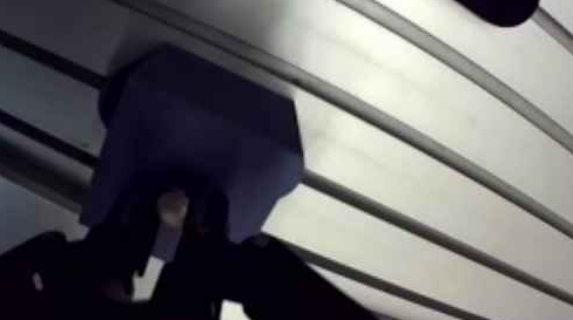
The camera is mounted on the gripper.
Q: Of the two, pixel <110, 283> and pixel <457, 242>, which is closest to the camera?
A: pixel <110, 283>
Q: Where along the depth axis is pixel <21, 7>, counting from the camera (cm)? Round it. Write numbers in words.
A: twenty-one centimetres
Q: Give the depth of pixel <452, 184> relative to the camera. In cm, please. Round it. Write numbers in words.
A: twenty-six centimetres
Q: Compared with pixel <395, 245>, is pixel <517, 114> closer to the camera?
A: yes
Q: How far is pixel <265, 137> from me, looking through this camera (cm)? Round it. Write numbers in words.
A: seventeen centimetres
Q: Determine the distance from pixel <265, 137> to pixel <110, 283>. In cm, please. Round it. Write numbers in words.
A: eight centimetres
